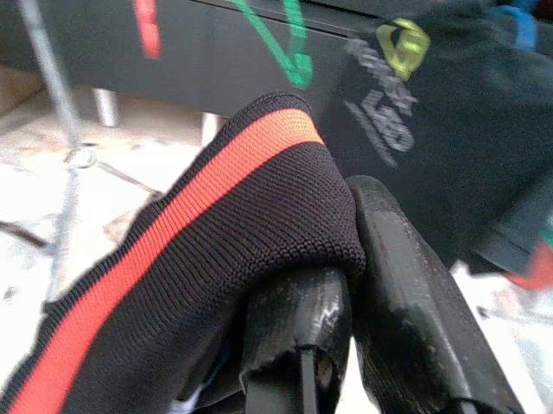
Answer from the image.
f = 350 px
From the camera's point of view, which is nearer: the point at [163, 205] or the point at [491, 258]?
the point at [163, 205]

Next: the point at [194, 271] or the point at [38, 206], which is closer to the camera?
the point at [194, 271]

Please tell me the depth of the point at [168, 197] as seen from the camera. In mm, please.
82 mm

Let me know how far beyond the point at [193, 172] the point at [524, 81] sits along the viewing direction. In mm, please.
277 mm

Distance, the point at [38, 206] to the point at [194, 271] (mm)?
1207 mm

